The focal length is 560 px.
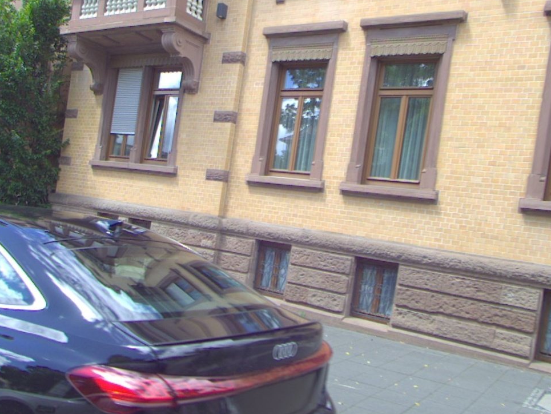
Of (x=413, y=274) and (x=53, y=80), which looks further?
(x=53, y=80)

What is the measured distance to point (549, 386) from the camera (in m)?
6.64

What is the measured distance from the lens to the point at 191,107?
11.2m

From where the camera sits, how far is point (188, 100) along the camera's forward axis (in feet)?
37.0

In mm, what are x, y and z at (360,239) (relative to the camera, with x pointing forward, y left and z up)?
(9028, -1338, -509)

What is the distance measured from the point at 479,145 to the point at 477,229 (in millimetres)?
1148

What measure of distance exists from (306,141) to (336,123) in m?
0.94

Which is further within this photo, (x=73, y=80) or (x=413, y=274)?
(x=73, y=80)

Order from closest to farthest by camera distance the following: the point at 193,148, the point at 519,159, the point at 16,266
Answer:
the point at 16,266 → the point at 519,159 → the point at 193,148

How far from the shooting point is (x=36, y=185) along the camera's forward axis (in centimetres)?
1312

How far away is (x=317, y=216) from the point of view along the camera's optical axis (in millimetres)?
9556

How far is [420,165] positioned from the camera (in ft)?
30.3

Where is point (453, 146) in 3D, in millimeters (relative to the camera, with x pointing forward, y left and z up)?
(8440, -2608, 858)

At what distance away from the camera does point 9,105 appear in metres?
12.7

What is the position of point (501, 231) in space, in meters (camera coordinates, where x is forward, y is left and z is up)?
(7.94, -3.14, -0.33)

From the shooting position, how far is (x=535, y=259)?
7.69 meters

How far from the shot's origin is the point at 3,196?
13496 mm

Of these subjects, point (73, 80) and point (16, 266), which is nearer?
point (16, 266)

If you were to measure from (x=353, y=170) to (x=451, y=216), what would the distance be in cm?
174

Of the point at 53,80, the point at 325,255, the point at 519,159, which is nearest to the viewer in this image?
the point at 519,159

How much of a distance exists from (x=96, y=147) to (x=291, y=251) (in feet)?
18.4

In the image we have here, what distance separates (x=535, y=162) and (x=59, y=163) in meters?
10.5

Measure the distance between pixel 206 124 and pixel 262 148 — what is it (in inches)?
53.1
